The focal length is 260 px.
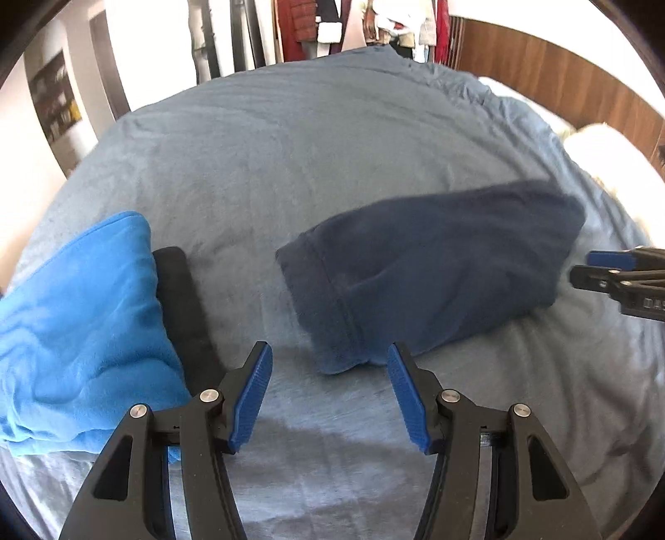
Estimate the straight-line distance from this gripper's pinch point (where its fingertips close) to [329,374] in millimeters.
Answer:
41

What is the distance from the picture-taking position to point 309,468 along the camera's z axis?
129 mm

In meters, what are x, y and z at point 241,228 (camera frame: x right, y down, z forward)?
(-0.090, -0.054, 0.240)

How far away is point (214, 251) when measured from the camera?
0.23 metres

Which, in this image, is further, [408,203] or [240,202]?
[240,202]

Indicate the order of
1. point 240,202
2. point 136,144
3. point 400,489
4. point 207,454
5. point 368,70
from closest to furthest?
point 207,454 → point 400,489 → point 240,202 → point 136,144 → point 368,70

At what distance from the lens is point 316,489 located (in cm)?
12.1

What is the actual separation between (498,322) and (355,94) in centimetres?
59.8

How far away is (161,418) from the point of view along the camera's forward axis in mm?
61

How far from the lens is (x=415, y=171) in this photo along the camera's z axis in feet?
0.97

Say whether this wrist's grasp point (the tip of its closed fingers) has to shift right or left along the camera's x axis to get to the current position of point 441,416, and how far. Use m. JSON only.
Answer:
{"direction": "right", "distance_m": 0.034}

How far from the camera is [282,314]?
0.19 meters

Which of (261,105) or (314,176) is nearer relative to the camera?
(314,176)

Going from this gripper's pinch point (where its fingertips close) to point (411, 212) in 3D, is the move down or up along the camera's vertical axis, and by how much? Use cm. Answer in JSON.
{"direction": "up", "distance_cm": 9.7}

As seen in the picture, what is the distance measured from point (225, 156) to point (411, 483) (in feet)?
1.43

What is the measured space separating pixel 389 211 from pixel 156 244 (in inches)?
9.67

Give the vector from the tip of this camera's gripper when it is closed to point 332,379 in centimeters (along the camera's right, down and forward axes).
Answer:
(0.1, 2.9, 3.1)

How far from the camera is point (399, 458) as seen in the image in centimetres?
13.0

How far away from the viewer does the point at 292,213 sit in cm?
25.0

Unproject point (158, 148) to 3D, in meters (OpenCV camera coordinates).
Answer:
(-0.359, -0.278, 0.388)

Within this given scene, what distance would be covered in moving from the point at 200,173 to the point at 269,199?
14.3 cm

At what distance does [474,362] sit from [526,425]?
12.2 cm

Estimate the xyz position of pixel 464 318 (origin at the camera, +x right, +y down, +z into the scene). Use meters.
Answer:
(0.095, 0.026, 0.165)

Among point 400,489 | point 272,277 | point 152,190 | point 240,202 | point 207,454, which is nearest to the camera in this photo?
point 207,454

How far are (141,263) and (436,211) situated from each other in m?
0.25

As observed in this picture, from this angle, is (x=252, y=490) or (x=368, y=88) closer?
(x=252, y=490)

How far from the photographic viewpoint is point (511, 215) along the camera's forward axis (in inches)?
9.27
